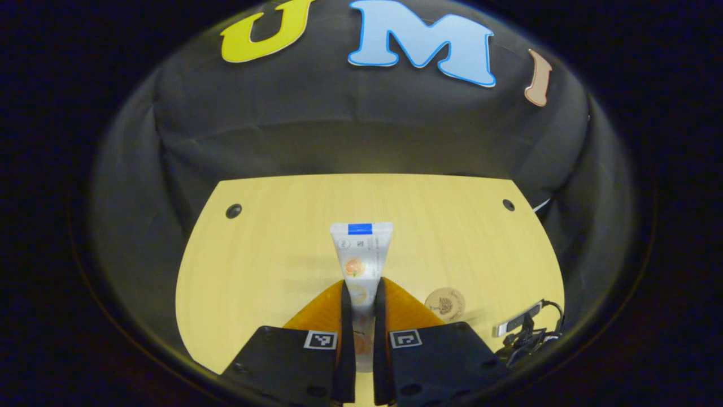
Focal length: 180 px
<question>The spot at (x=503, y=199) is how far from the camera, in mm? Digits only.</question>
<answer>547</answer>
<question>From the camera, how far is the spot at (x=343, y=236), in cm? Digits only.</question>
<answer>9.8</answer>
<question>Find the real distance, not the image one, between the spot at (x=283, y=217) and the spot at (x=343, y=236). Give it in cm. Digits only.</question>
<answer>42.7</answer>
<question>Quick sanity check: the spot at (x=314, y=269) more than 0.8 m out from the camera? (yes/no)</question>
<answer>no</answer>
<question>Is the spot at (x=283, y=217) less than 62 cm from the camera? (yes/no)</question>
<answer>yes</answer>
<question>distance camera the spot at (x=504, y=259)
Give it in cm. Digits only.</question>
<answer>38.3</answer>
